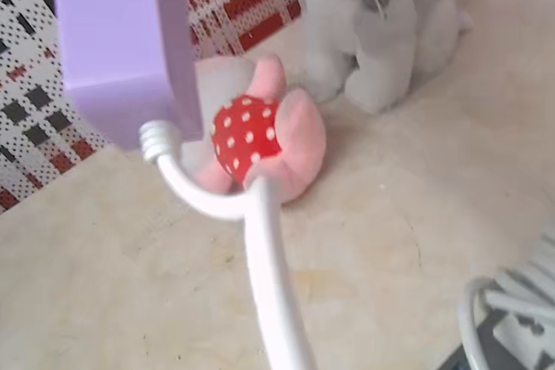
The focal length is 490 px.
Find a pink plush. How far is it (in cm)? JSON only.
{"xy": [293, 144], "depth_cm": 39.9}
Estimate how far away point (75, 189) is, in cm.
55.8
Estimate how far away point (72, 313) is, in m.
0.433
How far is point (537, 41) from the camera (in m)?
0.452
